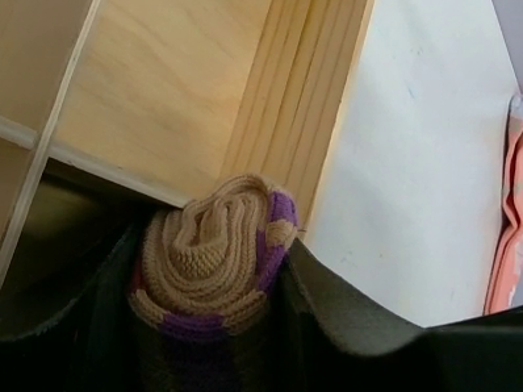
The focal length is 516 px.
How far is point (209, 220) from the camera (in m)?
0.13
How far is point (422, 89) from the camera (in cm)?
39.6
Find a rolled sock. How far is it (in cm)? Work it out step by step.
Pixel: (209, 242)
Endpoints: (131, 321), (266, 334)
Apparent span = √((266 − 131)² + (334 − 321)²) = 136 px
Real span ≈ 2.9 cm
Distance = focal length × real span / apparent span = 516 × 2.9 / 136 = 11.0 cm
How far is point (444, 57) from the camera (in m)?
0.43
